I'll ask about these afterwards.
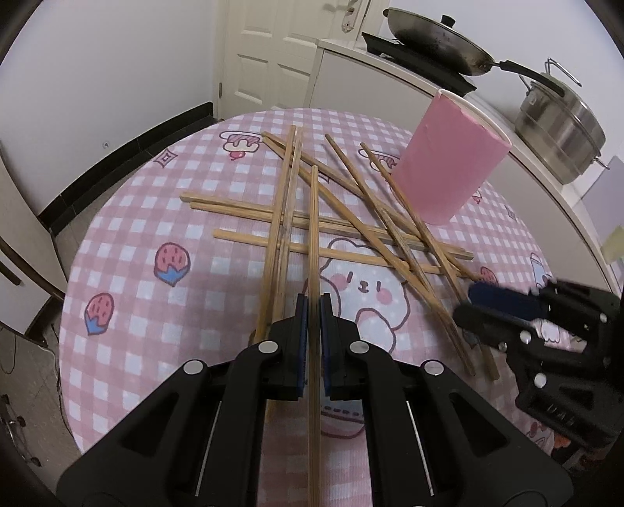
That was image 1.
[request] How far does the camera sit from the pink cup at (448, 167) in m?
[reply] 0.164
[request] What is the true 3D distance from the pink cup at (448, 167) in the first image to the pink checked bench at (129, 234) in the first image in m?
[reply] 0.248
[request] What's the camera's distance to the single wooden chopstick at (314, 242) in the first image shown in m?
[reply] 0.157
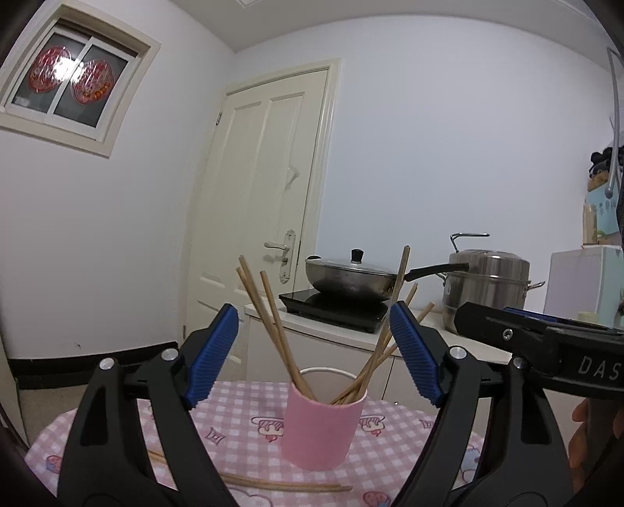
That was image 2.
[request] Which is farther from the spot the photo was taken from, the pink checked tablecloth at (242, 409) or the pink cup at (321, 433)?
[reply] pink checked tablecloth
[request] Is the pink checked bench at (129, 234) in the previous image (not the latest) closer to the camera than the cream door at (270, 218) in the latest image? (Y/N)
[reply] Y
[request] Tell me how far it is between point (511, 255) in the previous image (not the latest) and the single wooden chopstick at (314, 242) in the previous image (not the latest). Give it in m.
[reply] 0.250
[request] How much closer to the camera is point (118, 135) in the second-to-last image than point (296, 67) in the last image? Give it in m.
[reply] 0.343
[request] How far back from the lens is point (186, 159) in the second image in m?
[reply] 1.406
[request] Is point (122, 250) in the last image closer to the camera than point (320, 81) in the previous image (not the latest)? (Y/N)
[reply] N
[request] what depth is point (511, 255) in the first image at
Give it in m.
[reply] 0.224
